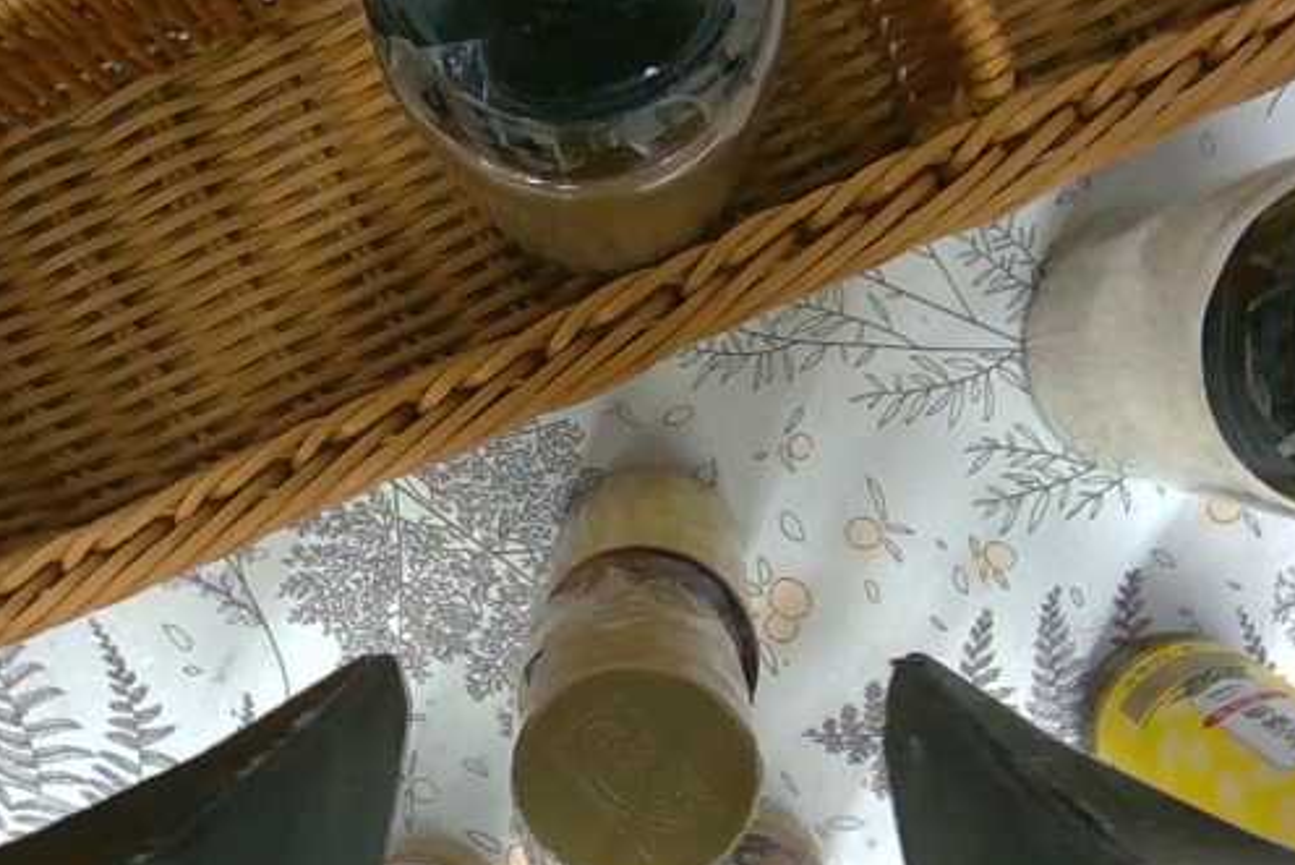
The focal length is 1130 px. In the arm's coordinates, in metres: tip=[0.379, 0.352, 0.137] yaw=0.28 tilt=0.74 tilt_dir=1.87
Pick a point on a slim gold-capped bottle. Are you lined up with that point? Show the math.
Slim gold-capped bottle: at (635, 725)
Going straight down, the gripper lands at: (639, 671)
Offset right in the picture ≈ 0.000 m
Offset up in the picture ≈ 0.000 m
Picture right, in the arm's axes = (cos(yaw), sin(yaw)) = (cos(0.28), sin(0.28)) = (0.961, 0.276)
Picture up, in the arm's axes = (-sin(yaw), cos(yaw)) = (-0.276, 0.961)
Move = offset right · picture right + offset up · picture up = 0.000 · (0.961, 0.276) + 0.000 · (-0.276, 0.961) = (0.000, 0.000) m
Goal = tip + move = (0.379, 0.352) + (0.000, 0.000) = (0.379, 0.352) m
Length of the move = √(0.000² + 0.000²) = 0.000 m
Lined up (within 0.02 m)? 0.000 < 0.02, so yes
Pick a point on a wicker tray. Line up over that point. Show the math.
Wicker tray: at (50, 286)
Going straight down, the gripper lands at: (639, 671)
Offset right in the picture ≈ -0.141 m
Offset up in the picture ≈ 0.061 m
Picture right, in the arm's axes = (cos(yaw), sin(yaw)) = (cos(0.28), sin(0.28)) = (0.961, 0.276)
Picture up, in the arm's axes = (-sin(yaw), cos(yaw)) = (-0.276, 0.961)
Move = offset right · picture right + offset up · picture up = -0.141 · (0.961, 0.276) + 0.061 · (-0.276, 0.961) = (-0.152, 0.020) m
Goal = tip + move = (0.379, 0.352) + (-0.152, 0.020) = (0.227, 0.372) m
Length of the move = √((-0.152)² + 0.020²) = 0.153 m
Lined up already (within 0.02 m)? 0.153 ≥ 0.02, so no
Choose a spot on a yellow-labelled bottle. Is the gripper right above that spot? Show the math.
Yellow-labelled bottle: at (1262, 740)
Going straight down, the gripper lands at: (639, 671)
Offset right in the picture ≈ 0.116 m
Offset up in the picture ≈ -0.030 m
Picture right, in the arm's axes = (cos(yaw), sin(yaw)) = (cos(0.28), sin(0.28)) = (0.961, 0.276)
Picture up, in the arm's axes = (-sin(yaw), cos(yaw)) = (-0.276, 0.961)
Move = offset right · picture right + offset up · picture up = 0.116 · (0.961, 0.276) + (-0.030) · (-0.276, 0.961) = (0.120, 0.003) m
Goal = tip + move = (0.379, 0.352) + (0.120, 0.003) = (0.499, 0.355) m
Length of the move = √(0.120² + 0.003²) = 0.120 m
Lined up (within 0.02 m)? 0.120 ≥ 0.02, so no
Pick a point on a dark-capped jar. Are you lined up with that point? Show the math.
Dark-capped jar: at (573, 50)
Going straight down, the gripper lands at: (639, 671)
Offset right in the picture ≈ -0.008 m
Offset up in the picture ≈ 0.080 m
Picture right, in the arm's axes = (cos(yaw), sin(yaw)) = (cos(0.28), sin(0.28)) = (0.961, 0.276)
Picture up, in the arm's axes = (-sin(yaw), cos(yaw)) = (-0.276, 0.961)
Move = offset right · picture right + offset up · picture up = -0.008 · (0.961, 0.276) + 0.080 · (-0.276, 0.961) = (-0.030, 0.075) m
Goal = tip + move = (0.379, 0.352) + (-0.030, 0.075) = (0.349, 0.427) m
Length of the move = √((-0.030)² + 0.075²) = 0.081 m
Lined up (within 0.02 m)? 0.081 ≥ 0.02, so no
